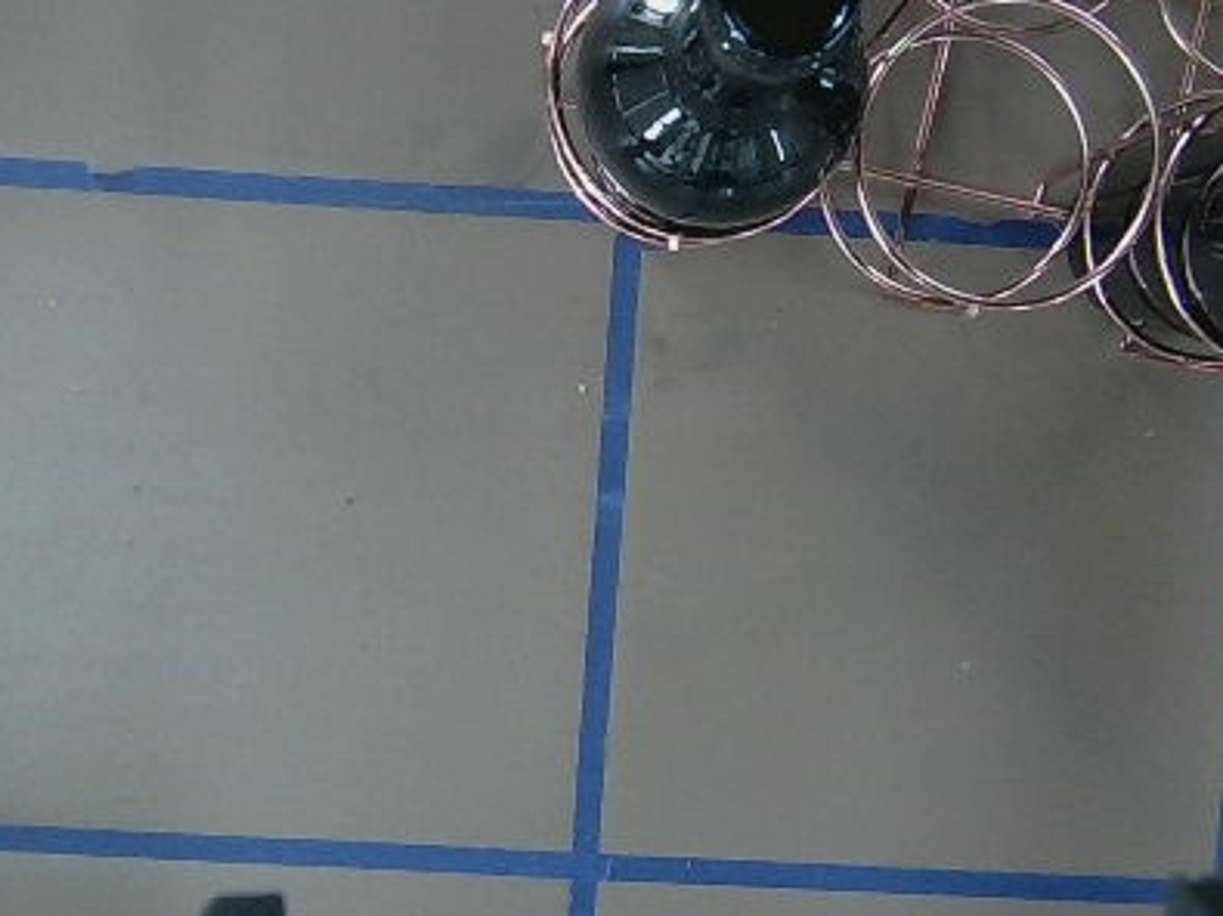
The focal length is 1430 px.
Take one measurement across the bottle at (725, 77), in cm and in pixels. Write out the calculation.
Physical size ~ 7.0 cm
Opposite edges: (577, 87), (864, 68)
Size in the image = sqrt((864 - 577)**2 + (87 - 68)**2) = 288 px
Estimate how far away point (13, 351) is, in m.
0.504
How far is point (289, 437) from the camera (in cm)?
51.0
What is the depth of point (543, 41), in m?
0.502
